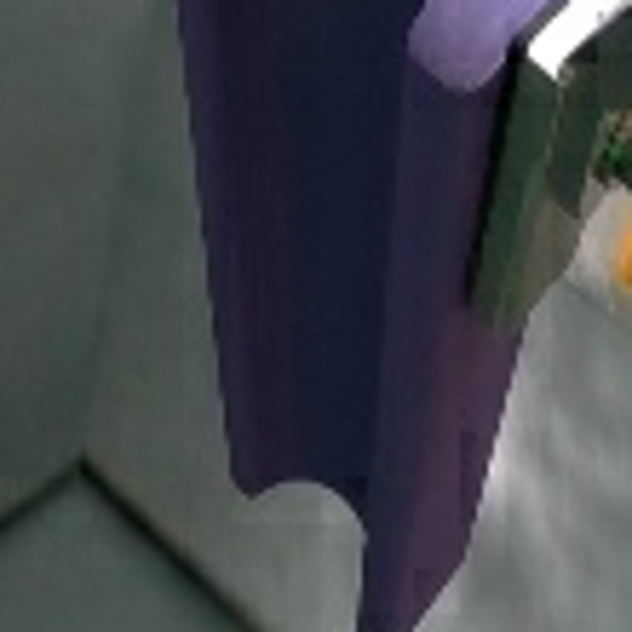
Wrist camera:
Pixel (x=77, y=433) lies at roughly 421mm from the camera.
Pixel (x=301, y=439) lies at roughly 231mm from the camera.
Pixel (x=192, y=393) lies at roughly 433mm from the camera.
